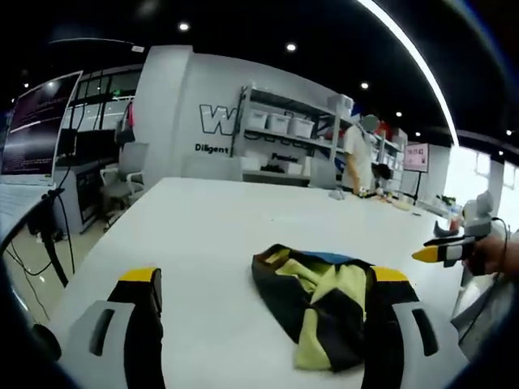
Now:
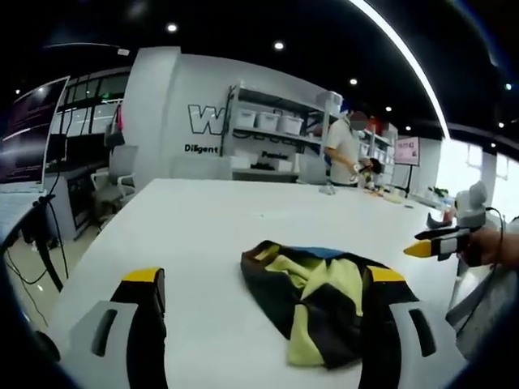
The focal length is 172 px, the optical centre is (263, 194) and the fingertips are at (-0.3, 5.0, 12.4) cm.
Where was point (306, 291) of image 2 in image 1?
[315, 296]
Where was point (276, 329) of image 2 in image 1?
[285, 333]
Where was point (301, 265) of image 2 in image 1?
[311, 270]
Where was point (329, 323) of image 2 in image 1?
[338, 329]
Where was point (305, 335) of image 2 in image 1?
[313, 339]
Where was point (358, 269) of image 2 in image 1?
[365, 274]
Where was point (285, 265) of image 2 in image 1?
[294, 269]
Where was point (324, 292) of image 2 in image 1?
[334, 297]
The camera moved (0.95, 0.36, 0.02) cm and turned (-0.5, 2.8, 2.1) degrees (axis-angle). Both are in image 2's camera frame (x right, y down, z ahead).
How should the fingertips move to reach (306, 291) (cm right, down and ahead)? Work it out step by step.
In image 1: (315, 296)
Lens distortion: too large to triangulate
Depth ≈ 21.9 cm
Right of the camera ≈ 6.3 cm
Down from the camera ≈ 14.4 cm
From the fingertips = (right, down, depth) − fingertips = (6.3, 14.4, 21.9) − (-0.3, 5.0, 12.4) = (6.6, 9.4, 9.5) cm
Would closing now pinch that exact spot? no
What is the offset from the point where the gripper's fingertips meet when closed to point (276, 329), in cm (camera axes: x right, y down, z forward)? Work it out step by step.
In image 1: (285, 333)
Lens distortion: too large to triangulate
Depth ≈ 16.9 cm
Right of the camera ≈ 1.7 cm
Down from the camera ≈ 17.3 cm
From the fingertips = (right, down, depth) − fingertips = (1.7, 17.3, 16.9) − (-0.3, 5.0, 12.4) = (2.0, 12.3, 4.5) cm
Would closing now pinch that exact spot? no
